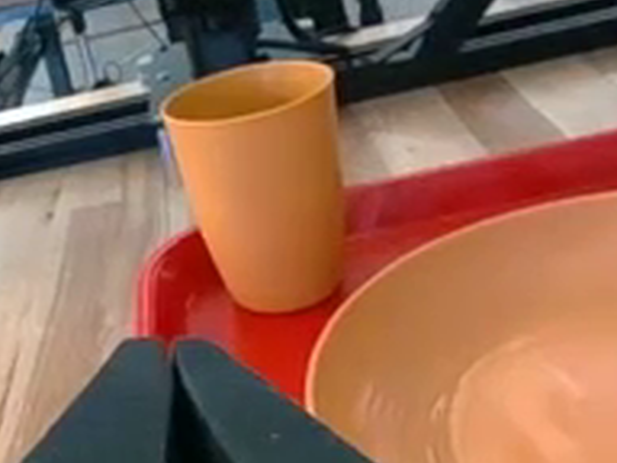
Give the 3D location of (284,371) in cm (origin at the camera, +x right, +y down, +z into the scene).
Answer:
(-1.2, 6.0, 45.8)

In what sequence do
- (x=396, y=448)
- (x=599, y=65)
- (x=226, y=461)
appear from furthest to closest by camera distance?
(x=599, y=65), (x=396, y=448), (x=226, y=461)

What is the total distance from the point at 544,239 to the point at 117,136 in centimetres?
37.6

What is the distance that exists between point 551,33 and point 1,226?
0.40 m

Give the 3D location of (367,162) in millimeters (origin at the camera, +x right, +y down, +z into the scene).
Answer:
(33, -43, 663)

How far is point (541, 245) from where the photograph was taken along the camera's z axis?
1.571 feet

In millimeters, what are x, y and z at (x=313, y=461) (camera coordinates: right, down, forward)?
(0, 17, 78)

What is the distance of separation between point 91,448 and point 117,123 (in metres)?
0.71

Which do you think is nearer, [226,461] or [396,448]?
[226,461]

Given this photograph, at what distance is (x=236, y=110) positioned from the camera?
0.51 meters

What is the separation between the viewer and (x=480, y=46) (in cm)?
76.9

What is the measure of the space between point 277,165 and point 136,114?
35.9cm

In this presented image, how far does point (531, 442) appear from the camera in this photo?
15.43 inches

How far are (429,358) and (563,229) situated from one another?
0.09 meters

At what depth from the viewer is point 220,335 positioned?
0.49 meters

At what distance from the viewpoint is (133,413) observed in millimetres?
84

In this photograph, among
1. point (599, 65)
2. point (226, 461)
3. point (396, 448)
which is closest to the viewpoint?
point (226, 461)

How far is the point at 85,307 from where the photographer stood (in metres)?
0.55

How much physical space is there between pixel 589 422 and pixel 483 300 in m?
0.08

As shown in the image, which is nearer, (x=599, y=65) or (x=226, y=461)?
(x=226, y=461)

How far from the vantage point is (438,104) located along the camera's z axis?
73.0 cm

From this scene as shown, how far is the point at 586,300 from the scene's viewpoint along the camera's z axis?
46.2cm
